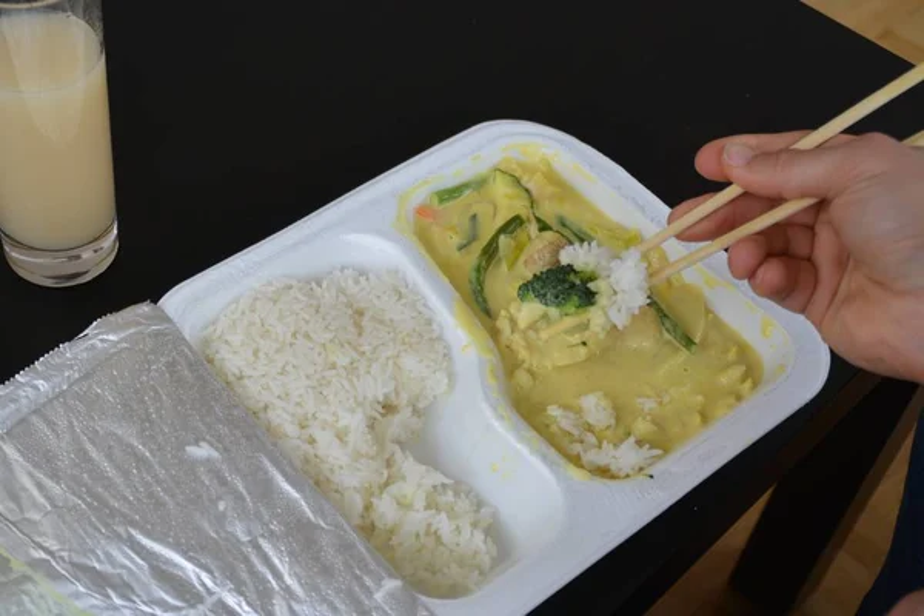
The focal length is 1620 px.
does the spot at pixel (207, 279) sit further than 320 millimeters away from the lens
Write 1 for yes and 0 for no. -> 1
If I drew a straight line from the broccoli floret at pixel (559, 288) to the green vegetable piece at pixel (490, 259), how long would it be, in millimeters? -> Around 50 millimeters.
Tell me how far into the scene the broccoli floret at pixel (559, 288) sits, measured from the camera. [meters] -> Around 0.625 meters.
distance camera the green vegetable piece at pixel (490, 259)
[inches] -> Around 26.2 inches.
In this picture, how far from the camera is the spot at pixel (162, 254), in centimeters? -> Around 64.0 centimeters.
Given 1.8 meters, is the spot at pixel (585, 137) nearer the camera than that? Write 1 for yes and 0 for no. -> 1
